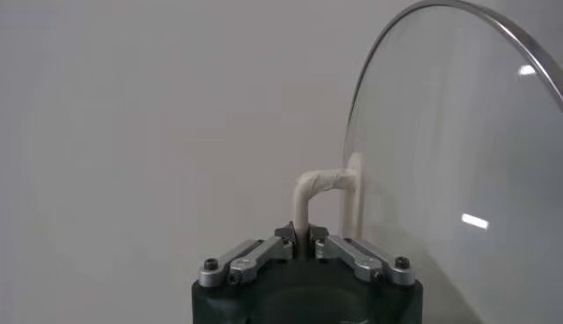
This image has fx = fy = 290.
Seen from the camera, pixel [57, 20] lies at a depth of 57.0 centimetres.
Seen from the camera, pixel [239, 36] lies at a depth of 54.1 centimetres.
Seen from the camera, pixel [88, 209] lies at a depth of 59.8 centimetres.
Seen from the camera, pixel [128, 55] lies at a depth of 56.4 centimetres.
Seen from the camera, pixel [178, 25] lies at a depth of 55.0 centimetres.
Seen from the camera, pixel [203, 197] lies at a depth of 57.5 centimetres.
